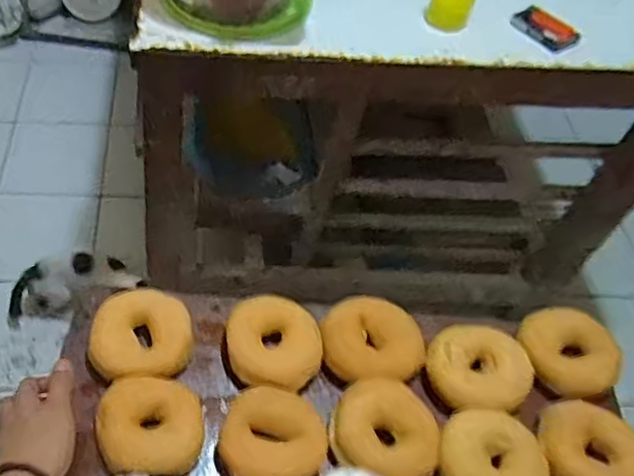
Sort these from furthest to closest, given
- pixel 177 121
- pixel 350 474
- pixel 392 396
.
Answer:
pixel 177 121
pixel 392 396
pixel 350 474

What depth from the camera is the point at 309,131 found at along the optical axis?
56.37 inches

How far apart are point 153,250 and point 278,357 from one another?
0.848 m

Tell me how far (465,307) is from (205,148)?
0.756 m

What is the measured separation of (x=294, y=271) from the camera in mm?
1588

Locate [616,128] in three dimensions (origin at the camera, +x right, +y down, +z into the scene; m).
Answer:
(0.571, -0.215, 1.401)

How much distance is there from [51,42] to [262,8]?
1568 mm

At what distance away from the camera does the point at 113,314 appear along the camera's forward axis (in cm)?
62.1

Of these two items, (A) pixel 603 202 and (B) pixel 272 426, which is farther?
(A) pixel 603 202

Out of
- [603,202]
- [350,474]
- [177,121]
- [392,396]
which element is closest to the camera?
[350,474]

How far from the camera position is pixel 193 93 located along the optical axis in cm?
132.2

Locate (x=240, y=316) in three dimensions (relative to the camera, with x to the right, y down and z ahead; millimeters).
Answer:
(-80, 80, 651)

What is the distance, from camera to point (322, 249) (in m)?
1.589

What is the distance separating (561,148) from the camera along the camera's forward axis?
4.979ft

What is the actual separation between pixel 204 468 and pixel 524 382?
32.7 centimetres

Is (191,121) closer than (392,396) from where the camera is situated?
No

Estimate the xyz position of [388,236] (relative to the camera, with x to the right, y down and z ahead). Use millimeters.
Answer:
(162, -4, 1622)

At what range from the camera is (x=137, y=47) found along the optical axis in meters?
0.975

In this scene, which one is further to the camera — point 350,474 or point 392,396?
point 392,396

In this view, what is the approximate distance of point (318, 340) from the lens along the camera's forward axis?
67.4 cm

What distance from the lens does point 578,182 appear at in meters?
1.536

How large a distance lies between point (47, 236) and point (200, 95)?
2.476ft

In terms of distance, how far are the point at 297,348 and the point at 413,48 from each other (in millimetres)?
1407
